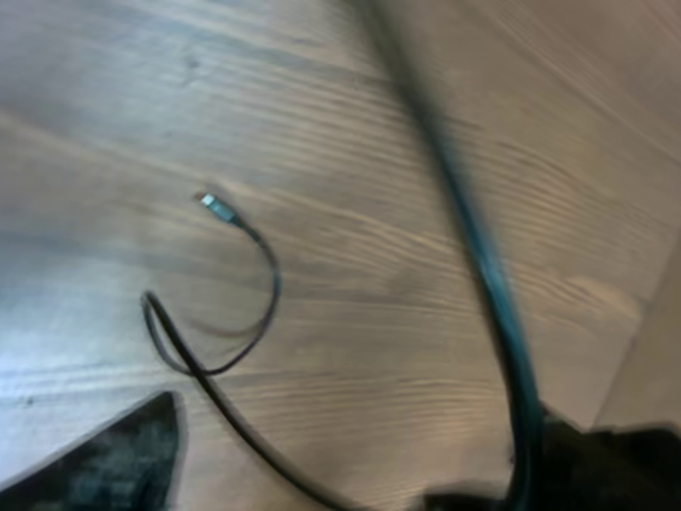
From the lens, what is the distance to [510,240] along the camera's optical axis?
538 millimetres

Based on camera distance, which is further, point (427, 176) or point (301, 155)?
point (427, 176)

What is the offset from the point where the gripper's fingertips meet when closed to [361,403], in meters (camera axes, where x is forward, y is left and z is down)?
(0.409, -0.021, 0.128)

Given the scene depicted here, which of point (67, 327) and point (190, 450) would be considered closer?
point (67, 327)

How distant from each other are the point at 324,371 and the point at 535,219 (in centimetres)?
30.9

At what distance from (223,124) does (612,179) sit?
1.688ft

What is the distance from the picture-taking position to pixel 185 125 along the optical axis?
33.4cm

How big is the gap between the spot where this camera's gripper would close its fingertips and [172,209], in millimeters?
291

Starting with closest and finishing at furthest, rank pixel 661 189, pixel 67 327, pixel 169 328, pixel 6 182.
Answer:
pixel 6 182 < pixel 67 327 < pixel 169 328 < pixel 661 189

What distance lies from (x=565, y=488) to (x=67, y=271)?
34.0 centimetres

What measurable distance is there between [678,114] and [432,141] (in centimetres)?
43.6

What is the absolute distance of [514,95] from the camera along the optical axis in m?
0.472

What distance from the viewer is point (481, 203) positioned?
497 mm

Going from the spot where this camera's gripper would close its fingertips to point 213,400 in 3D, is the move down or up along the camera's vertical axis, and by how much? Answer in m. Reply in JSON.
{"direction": "down", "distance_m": 0.096}

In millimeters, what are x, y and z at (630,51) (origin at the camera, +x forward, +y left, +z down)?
(537, -348, -244)

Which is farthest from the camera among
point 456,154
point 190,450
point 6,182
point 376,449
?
point 376,449

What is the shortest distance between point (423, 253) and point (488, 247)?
0.095m

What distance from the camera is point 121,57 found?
0.993 feet

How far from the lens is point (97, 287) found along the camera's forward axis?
0.340 meters

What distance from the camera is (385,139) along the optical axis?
41.5 cm

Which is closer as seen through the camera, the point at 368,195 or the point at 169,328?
the point at 169,328

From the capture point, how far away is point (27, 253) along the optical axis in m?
0.313

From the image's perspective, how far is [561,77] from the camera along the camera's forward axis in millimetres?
495

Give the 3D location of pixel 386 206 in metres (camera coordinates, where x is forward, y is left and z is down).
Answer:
(0.439, -0.044, -0.047)

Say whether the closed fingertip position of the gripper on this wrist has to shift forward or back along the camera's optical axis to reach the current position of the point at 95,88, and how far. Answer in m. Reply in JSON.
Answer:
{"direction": "forward", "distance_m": 0.207}

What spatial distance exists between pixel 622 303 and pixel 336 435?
0.510m

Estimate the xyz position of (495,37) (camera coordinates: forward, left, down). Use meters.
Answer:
(0.438, -0.150, -0.210)
